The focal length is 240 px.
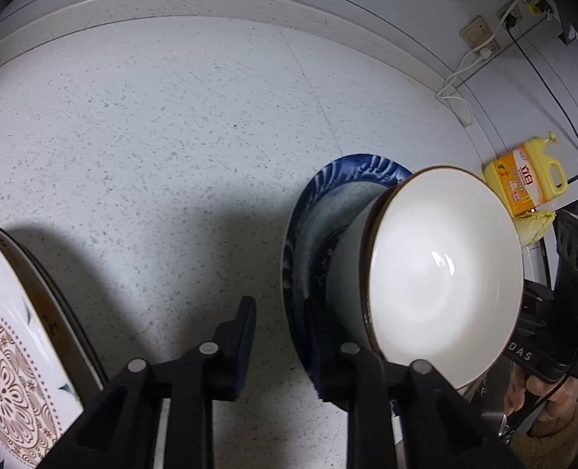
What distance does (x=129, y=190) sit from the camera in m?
0.13

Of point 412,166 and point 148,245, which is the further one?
point 412,166

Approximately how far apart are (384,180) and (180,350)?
17.1 cm

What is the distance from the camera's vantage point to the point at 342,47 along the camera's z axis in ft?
1.05

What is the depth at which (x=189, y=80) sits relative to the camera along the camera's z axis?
6.72 inches

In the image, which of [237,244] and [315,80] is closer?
[237,244]

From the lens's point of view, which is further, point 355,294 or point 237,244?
point 237,244

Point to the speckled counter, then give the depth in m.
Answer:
(148, 133), 0.142 m

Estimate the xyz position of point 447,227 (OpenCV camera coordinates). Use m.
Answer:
(0.099, -0.005, 0.127)

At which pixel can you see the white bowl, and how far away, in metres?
[442,273], 0.132 metres

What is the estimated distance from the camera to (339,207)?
0.464 ft

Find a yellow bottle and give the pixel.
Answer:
(529, 183)

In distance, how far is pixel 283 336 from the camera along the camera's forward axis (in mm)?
139

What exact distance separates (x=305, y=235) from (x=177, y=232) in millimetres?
76

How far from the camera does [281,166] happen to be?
0.18 metres

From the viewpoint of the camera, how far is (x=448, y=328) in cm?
12.4

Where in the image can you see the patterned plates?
(7, 367)

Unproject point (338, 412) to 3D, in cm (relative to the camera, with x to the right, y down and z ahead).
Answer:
(3.7, 12.7, 13.5)

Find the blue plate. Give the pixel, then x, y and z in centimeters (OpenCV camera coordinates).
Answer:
(312, 227), at (1.2, -0.4, 12.6)

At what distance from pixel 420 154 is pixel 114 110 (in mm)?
356

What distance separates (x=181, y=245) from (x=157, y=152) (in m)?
0.07

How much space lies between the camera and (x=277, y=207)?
165 millimetres
